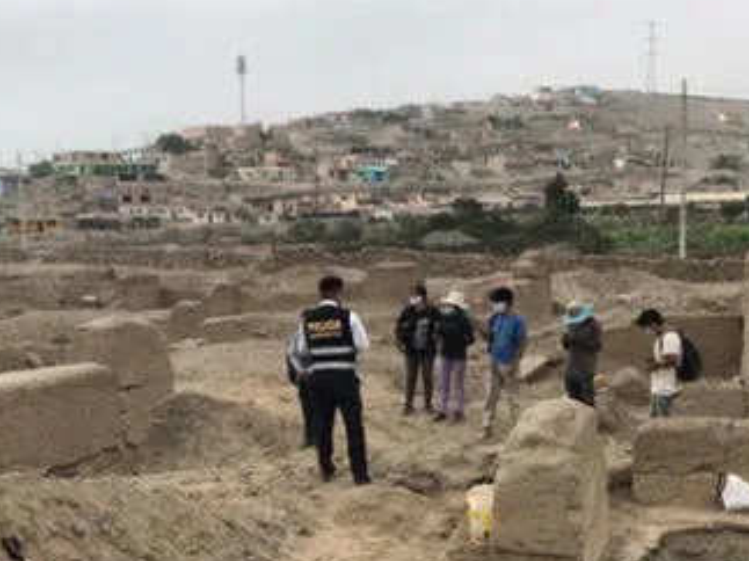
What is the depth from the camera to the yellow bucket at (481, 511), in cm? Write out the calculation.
Opposite edges: (480, 483), (480, 540)
Actual span parallel to the image plane ≈ 35.9 cm
Apparent span = 540 − 483 = 57 px
Focal length ≈ 1230 px
Depth = focal length × actual span / apparent span = 1230 × 35.9 / 57 = 774.7 cm
